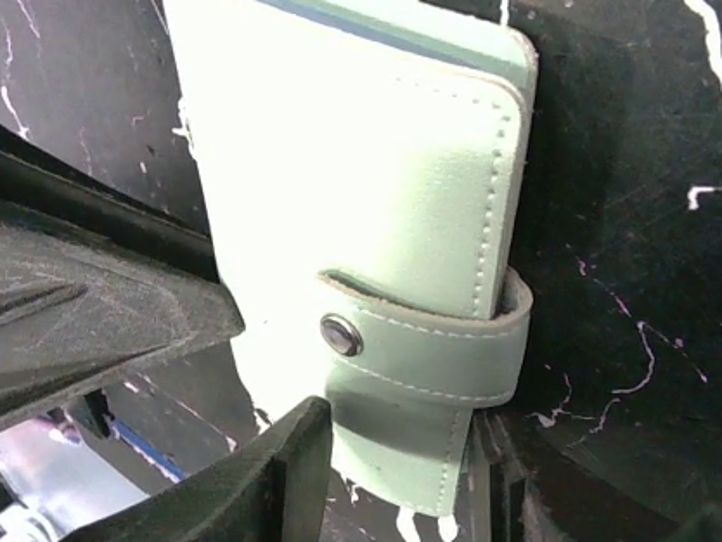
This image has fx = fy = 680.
Find the depth of the surface at (670, 392). Reply in plain English.

Along the camera's viewing axis, the surface at (670, 392) is 11.2 cm out.

I need to know: is the surface at (324, 537) over 17 cm from the camera?

Yes

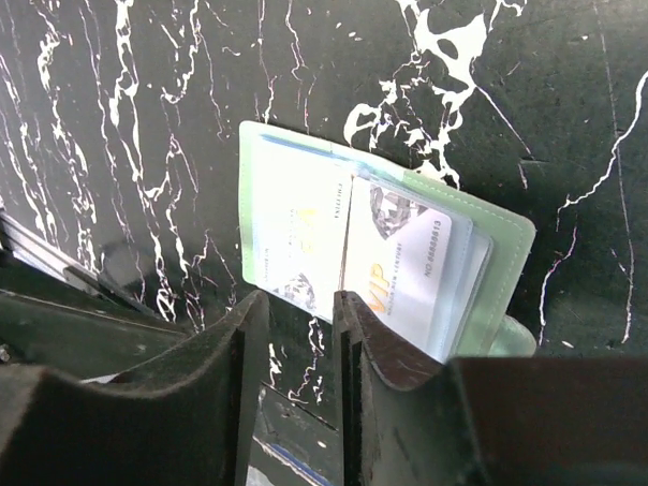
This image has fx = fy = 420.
Find the depth of the surface at (171, 166). Reply in plain English.

Along the camera's viewing axis, the surface at (171, 166) is 29.4 cm out.

I need to know: is the surface at (377, 322) over 7.5 cm from the camera?

Yes

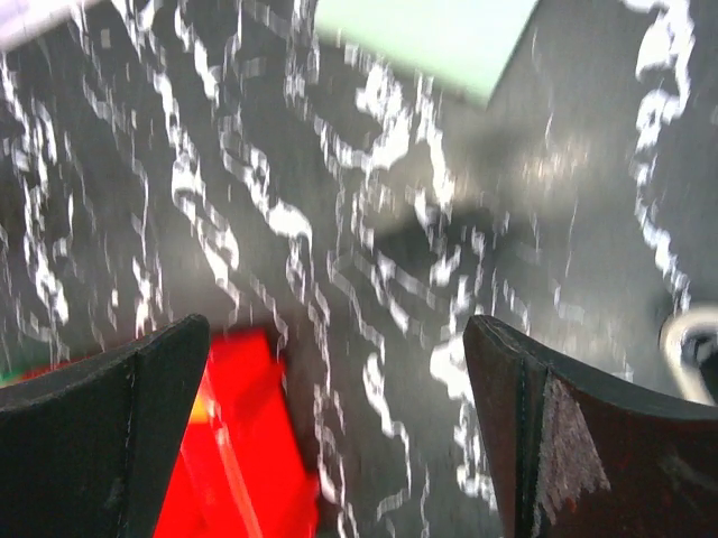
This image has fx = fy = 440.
Find the depth of the surface at (233, 212). Reply in plain English.

Along the camera's viewing axis, the surface at (233, 212) is 29.0 cm out.

I need to know: is the surface at (493, 185) over 17 cm from the camera?

Yes

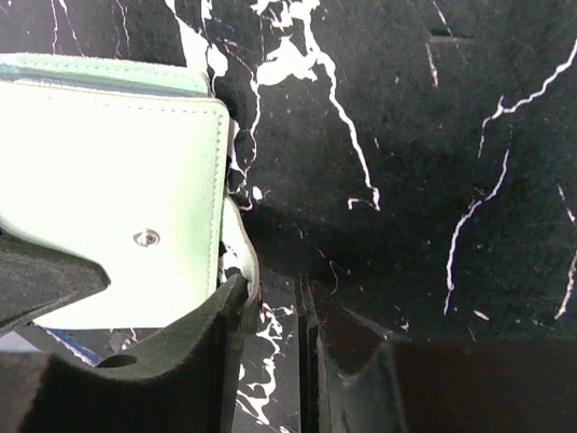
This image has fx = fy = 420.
Find the depth of the surface at (494, 66). Reply in plain English.

Along the camera's viewing axis, the surface at (494, 66) is 9.0 cm out.

I need to know: is the surface at (367, 111) over 5 cm from the camera?

Yes

